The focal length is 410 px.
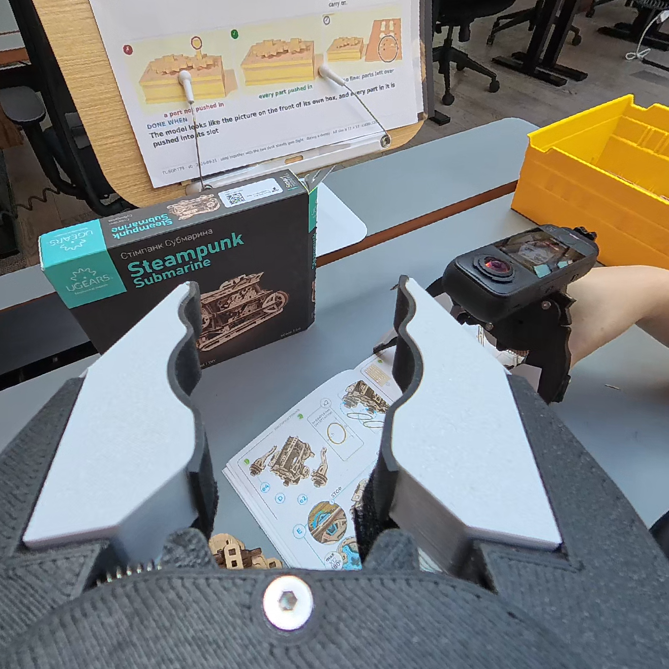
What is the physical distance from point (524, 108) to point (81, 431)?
307.0cm

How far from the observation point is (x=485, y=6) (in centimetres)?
228.6

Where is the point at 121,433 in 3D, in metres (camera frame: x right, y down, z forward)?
(-0.041, 0.018, 0.075)

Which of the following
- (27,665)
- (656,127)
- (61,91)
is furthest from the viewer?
(61,91)

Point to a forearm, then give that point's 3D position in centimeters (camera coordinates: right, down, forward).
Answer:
[642, 305], at (22.6, -2.4, 32.7)

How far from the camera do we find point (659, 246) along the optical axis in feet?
1.50

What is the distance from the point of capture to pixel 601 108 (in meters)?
0.56

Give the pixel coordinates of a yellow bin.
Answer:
(637, 178)

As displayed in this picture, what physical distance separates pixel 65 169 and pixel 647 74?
3.65m

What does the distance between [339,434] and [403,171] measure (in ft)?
1.50

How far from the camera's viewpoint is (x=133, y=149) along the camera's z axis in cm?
32.1

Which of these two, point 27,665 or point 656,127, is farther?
point 656,127

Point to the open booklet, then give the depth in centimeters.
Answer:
(320, 463), 34.4 centimeters

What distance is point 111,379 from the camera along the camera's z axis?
8.6cm

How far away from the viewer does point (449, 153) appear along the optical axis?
683 mm

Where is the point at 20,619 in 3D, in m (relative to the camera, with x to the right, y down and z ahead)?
(-0.041, 0.036, 0.050)

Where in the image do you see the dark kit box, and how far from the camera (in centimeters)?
[182, 268], 29.5 centimeters

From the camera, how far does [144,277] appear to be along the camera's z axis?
0.930 ft

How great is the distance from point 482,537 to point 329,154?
0.39m

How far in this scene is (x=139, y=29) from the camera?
289 millimetres

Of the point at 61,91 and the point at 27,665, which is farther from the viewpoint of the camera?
the point at 61,91
